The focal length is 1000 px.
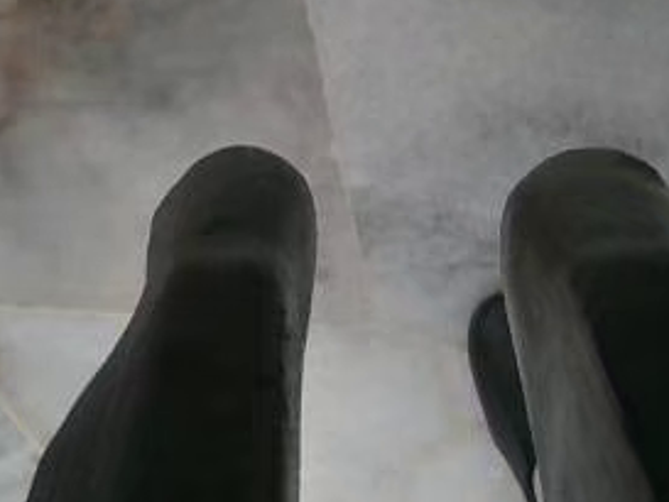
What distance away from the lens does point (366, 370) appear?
647mm

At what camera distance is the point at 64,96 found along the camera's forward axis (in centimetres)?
65.3

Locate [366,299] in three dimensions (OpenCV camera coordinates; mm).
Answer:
(21, 31, 644)

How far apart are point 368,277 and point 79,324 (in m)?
0.194

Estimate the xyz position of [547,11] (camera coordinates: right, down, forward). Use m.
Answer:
(0.135, -0.152, 0.618)

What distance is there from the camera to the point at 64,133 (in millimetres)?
655

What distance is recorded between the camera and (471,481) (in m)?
0.646

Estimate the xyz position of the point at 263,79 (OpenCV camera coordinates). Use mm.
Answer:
(-46, -111, 640)

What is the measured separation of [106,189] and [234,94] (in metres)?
0.106

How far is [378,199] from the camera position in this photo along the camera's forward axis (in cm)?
63.8

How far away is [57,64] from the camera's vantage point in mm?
652

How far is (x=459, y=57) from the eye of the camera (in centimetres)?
62.6

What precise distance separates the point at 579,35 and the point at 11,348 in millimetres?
424

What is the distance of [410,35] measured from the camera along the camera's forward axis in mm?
628

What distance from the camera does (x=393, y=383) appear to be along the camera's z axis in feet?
2.119
